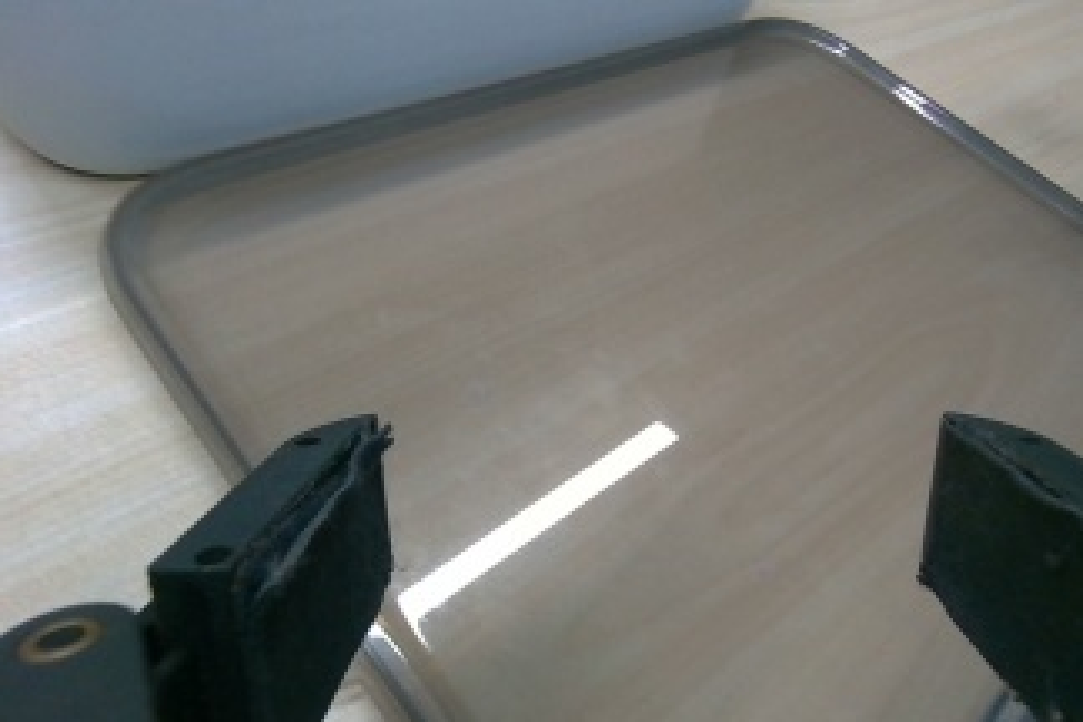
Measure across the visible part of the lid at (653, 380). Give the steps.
Real span ≈ 23.5 cm
Endpoints: (359, 120), (993, 680)
Span in pixels = √((993 − 359)² + (680 − 120)²) = 846 px
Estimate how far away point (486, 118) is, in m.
0.251
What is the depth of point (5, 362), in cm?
15.6
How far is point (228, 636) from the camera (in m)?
0.063
